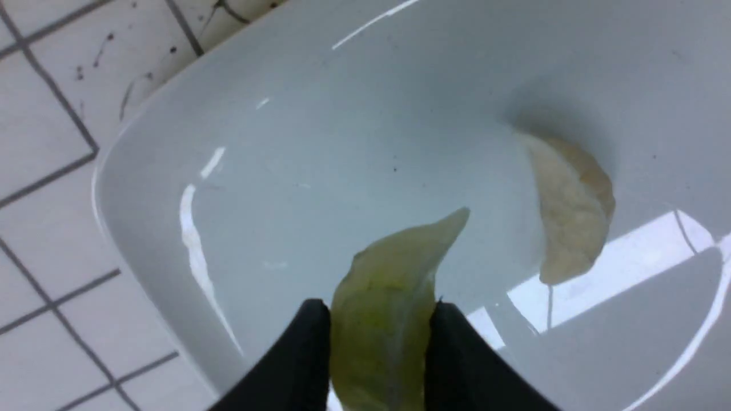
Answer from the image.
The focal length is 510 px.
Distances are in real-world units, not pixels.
Q: How far is the point at (482,205) to the point at (92,72)?
A: 5.7 inches
Q: In this picture, how far from the camera is the point at (566,228)?
A: 8.0 inches
Q: For this image, determine the depth of the point at (201,350).
A: 8.2 inches
Q: How far does the point at (482,205) lie from the point of view of this shot?
A: 7.8 inches
